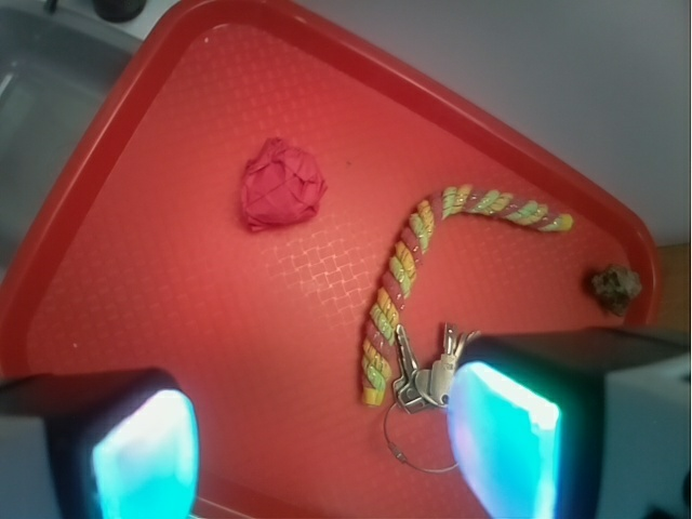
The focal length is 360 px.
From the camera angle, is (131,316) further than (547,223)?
No

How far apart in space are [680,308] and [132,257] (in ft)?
1.273

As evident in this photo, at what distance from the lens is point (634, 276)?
9.61 inches

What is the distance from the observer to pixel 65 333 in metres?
0.191

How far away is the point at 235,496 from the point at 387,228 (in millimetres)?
184

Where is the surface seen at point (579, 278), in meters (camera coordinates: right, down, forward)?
(0.187, 0.010, 0.258)

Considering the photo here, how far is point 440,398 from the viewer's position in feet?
0.719

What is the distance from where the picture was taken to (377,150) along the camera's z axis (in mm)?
234

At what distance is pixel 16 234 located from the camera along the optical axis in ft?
0.655

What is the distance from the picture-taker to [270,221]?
0.195 m

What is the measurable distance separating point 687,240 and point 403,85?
0.846 ft

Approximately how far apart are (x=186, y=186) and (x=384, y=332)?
145mm

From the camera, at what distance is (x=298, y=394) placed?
211mm

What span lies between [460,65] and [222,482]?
297 mm

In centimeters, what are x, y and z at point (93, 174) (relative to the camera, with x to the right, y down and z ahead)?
(-13.3, -5.1, 19.4)

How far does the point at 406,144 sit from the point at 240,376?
0.596ft

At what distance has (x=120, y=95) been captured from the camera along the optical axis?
0.195 metres

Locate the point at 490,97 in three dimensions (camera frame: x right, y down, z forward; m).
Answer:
(0.110, -0.113, 0.236)

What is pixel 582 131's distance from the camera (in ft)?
0.746
